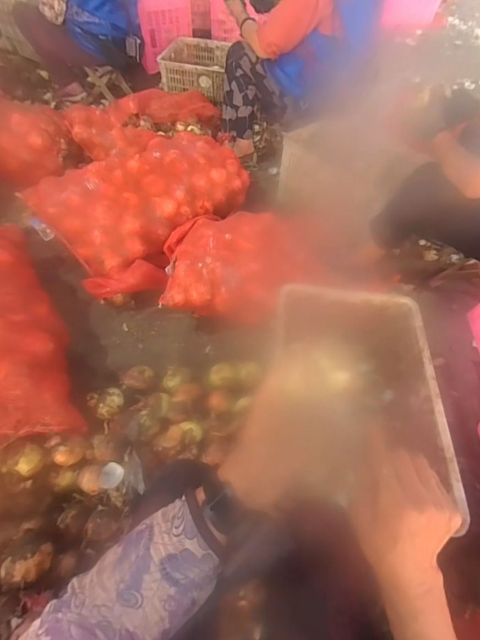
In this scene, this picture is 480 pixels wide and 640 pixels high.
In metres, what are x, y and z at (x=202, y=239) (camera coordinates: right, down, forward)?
(-0.119, -0.257, 1.038)

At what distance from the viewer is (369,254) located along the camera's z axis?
1.10m

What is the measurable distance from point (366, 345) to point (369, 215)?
0.55 metres

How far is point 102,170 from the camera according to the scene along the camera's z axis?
1.14m

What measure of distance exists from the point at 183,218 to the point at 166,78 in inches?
44.56

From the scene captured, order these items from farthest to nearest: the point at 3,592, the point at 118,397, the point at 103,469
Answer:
the point at 118,397 > the point at 103,469 > the point at 3,592

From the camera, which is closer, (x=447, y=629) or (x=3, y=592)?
(x=447, y=629)

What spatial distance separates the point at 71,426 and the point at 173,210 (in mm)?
769

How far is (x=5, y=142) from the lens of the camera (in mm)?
1420

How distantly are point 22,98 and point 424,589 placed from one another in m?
2.79

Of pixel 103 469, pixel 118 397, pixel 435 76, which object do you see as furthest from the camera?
pixel 435 76

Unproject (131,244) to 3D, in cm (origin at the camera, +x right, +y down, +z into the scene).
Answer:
(-37.5, -26.1, 112.9)

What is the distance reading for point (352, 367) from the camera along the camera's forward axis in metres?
0.93

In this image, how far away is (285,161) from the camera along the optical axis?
4.561 feet

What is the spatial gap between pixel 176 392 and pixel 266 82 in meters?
1.34

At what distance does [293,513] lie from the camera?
1.084ft

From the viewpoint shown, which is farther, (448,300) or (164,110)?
(164,110)

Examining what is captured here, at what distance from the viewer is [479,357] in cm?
92.2

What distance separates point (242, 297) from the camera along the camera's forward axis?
1035 mm

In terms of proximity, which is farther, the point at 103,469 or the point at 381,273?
the point at 381,273

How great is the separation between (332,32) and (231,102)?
0.46 meters

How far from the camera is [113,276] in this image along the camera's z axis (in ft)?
3.55

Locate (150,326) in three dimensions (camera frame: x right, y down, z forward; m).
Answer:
(-0.305, 0.021, 1.101)
